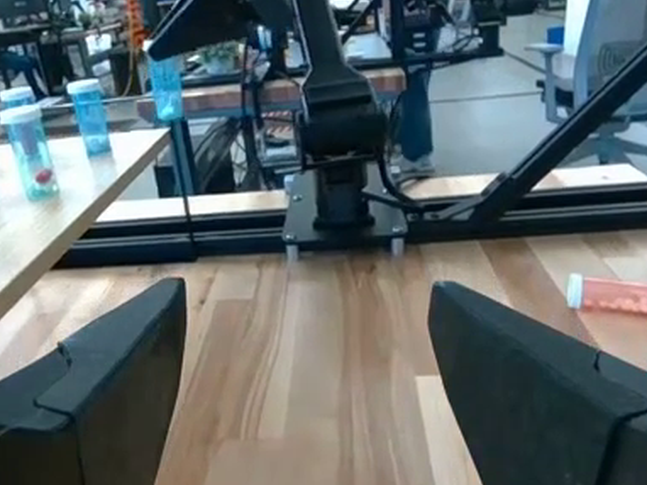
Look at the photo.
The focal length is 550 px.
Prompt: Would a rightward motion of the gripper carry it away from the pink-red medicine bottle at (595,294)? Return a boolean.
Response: False

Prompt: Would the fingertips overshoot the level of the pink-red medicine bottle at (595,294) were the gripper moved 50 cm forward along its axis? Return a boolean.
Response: True

